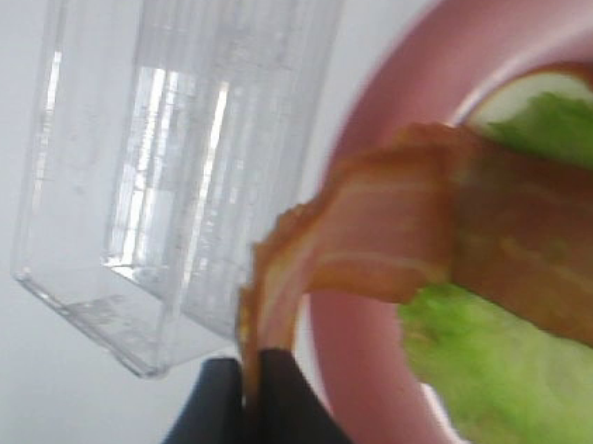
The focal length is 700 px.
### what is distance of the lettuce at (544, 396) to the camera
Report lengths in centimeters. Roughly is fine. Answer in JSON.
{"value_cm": 20}

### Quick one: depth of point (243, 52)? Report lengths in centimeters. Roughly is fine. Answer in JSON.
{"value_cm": 32}

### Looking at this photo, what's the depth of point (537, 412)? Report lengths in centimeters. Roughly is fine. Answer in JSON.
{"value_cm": 20}

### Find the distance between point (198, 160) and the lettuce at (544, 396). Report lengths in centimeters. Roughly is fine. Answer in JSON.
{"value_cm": 18}

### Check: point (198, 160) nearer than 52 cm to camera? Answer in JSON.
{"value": true}

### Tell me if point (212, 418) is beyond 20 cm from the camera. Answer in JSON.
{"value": false}

